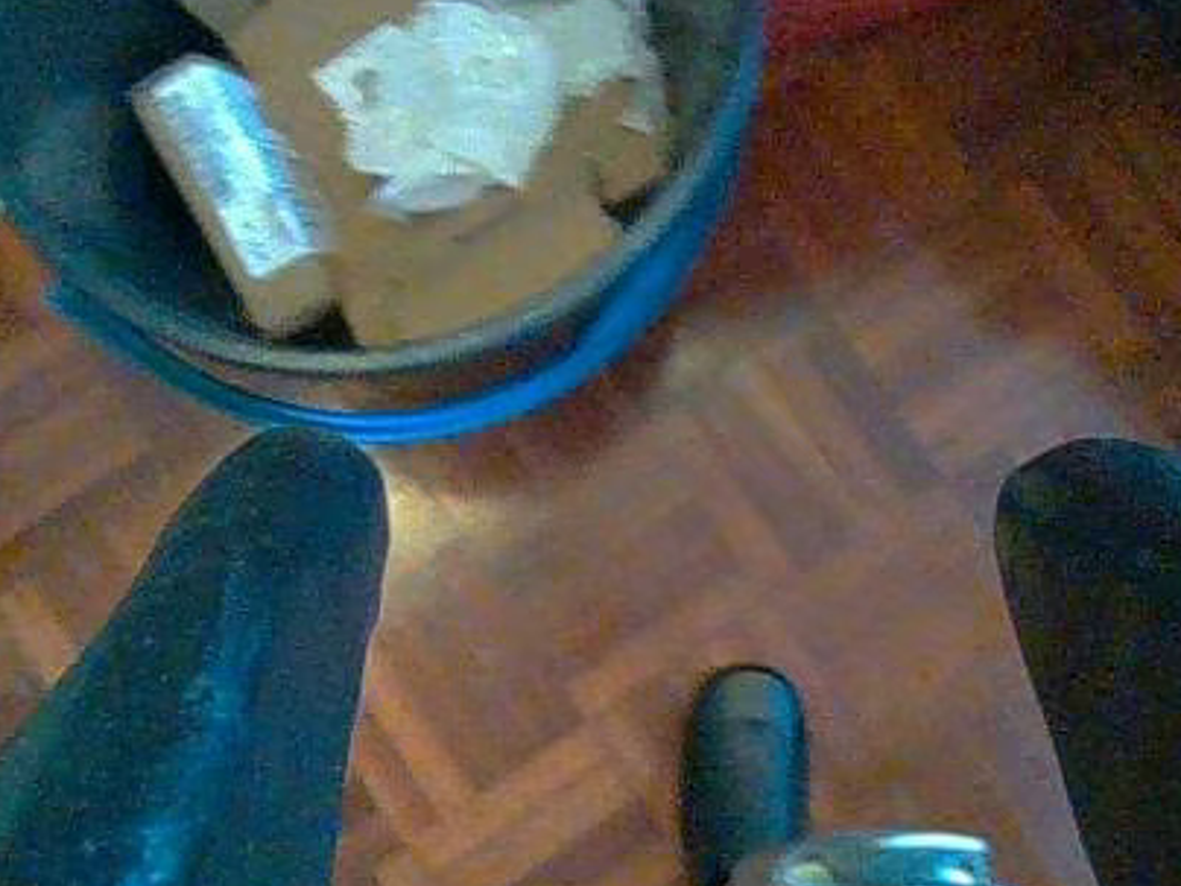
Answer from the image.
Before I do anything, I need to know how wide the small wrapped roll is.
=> 52 millimeters.
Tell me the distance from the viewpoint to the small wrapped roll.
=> 516 millimeters.
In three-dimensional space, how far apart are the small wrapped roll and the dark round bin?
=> 118 millimeters.
